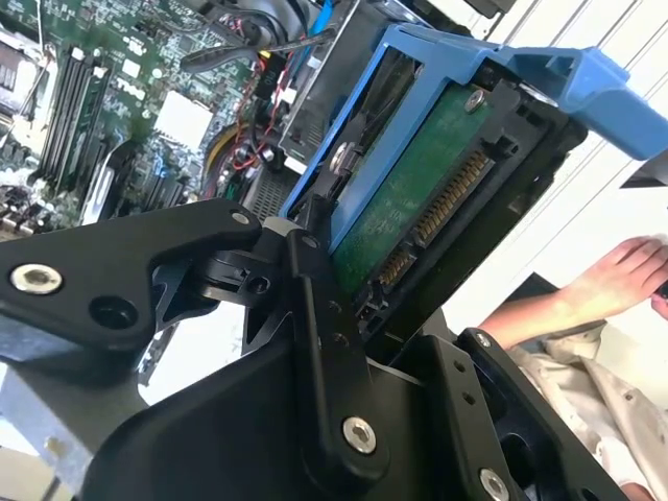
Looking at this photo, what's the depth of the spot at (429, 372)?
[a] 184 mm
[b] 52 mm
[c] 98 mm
c

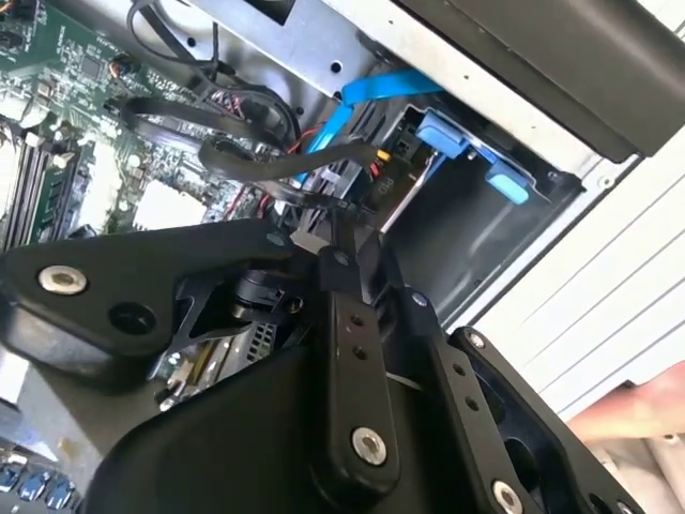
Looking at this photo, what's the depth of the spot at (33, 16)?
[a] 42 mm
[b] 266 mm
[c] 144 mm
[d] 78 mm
b

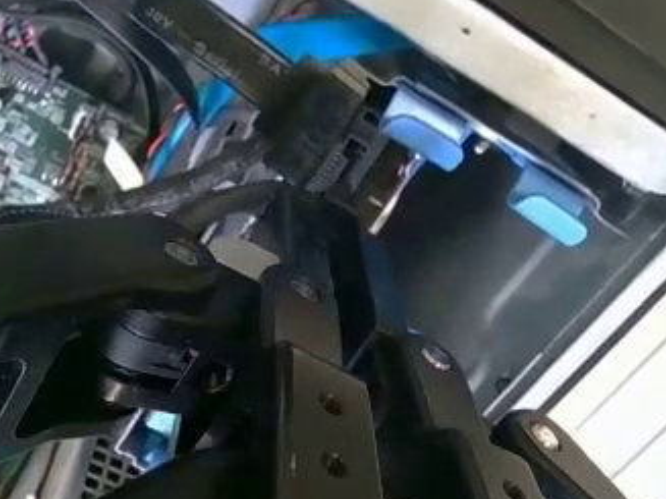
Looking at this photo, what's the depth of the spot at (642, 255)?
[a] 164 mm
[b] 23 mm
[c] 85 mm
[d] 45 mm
a

